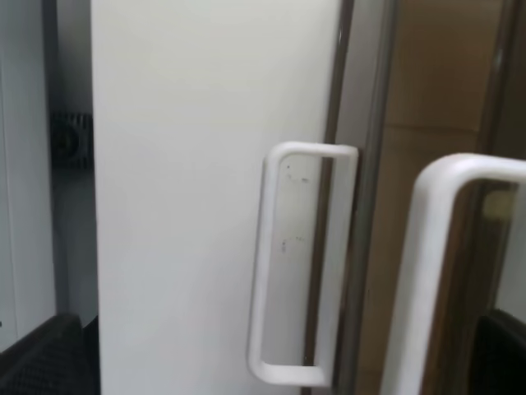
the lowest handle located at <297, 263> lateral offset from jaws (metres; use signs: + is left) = -0.020
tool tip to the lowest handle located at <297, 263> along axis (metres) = 0.140
